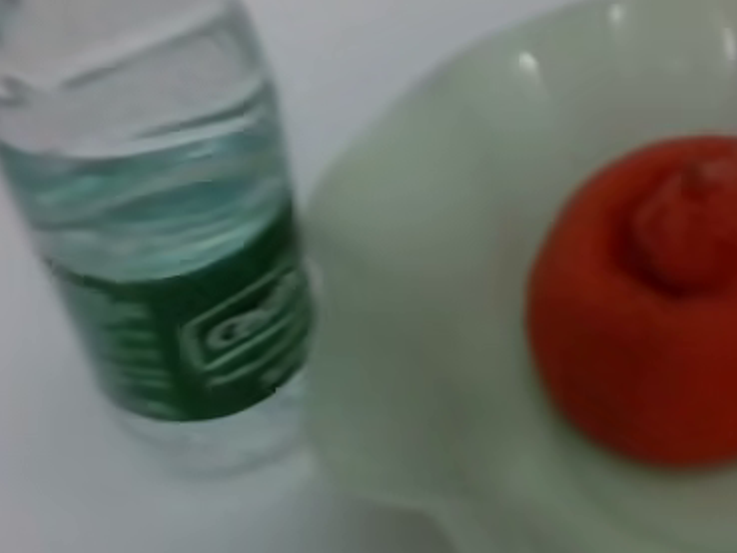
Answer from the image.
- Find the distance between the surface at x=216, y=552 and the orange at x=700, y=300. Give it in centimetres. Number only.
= 13.5
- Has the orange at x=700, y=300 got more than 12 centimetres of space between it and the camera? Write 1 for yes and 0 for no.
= 1
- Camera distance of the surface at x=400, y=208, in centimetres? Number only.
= 31.3
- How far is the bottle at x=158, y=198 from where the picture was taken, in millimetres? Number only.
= 245
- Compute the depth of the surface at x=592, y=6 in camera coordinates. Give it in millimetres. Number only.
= 340
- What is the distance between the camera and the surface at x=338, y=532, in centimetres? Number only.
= 30.5
